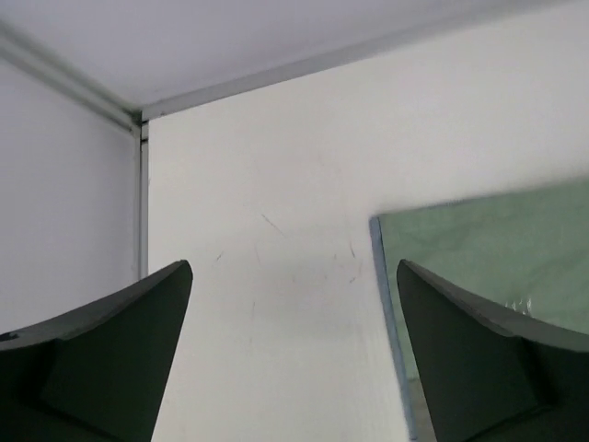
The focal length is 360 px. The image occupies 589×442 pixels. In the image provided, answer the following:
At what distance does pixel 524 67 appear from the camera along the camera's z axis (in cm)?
36.7

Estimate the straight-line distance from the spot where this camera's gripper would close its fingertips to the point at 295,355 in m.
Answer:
0.263

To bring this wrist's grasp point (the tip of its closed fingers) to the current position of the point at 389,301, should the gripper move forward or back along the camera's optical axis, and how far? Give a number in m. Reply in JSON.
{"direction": "forward", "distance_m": 0.211}

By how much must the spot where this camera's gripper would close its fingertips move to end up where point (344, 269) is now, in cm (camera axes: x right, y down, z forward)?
(5.3, 2.8, 23.5)

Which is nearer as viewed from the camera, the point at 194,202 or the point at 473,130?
the point at 473,130

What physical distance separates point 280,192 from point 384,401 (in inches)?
9.70

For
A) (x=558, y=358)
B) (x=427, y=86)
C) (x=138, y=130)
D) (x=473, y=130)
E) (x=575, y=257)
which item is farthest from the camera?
(x=138, y=130)

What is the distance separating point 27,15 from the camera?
372mm

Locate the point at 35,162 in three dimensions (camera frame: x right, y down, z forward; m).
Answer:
(-0.297, -0.073, 0.406)

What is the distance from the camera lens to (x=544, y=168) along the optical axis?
34.2 centimetres

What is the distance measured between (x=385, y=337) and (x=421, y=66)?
29.8 cm

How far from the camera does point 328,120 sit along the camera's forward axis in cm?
42.6

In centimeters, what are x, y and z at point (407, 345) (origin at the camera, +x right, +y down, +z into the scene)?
(10.6, 11.4, 34.5)

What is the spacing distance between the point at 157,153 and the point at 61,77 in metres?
0.139

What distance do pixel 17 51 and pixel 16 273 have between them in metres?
0.241

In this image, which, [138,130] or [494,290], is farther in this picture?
[138,130]

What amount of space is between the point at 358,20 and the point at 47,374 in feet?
1.479

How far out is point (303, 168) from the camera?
0.423m

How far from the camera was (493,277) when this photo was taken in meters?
0.335

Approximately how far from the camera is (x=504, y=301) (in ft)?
1.077

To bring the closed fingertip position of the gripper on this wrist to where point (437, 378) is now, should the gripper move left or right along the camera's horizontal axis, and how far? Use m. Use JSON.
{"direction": "right", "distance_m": 0.041}

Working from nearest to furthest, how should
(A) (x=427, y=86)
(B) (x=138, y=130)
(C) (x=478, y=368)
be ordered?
(C) (x=478, y=368)
(A) (x=427, y=86)
(B) (x=138, y=130)

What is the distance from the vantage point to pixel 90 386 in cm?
7.3

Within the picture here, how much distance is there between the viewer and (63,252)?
0.423 m

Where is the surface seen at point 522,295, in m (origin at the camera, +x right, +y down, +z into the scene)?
(0.205, 0.062, 0.325)

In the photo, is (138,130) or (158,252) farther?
(138,130)

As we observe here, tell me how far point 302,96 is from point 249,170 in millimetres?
112
